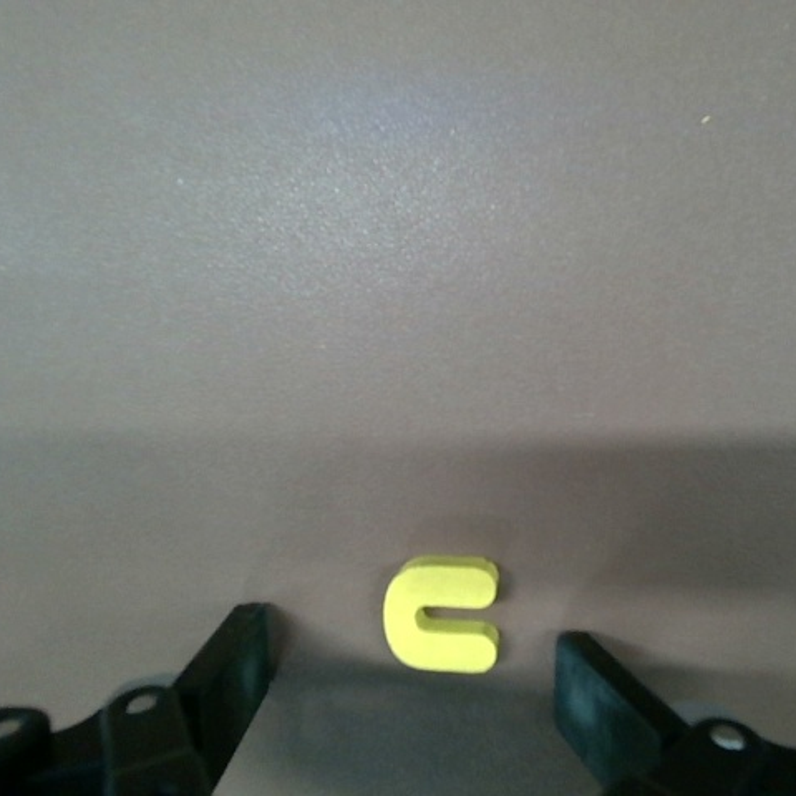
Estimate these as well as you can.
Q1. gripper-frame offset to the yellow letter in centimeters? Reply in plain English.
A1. It's 0.4 cm right, 2.4 cm up and 2.4 cm back.

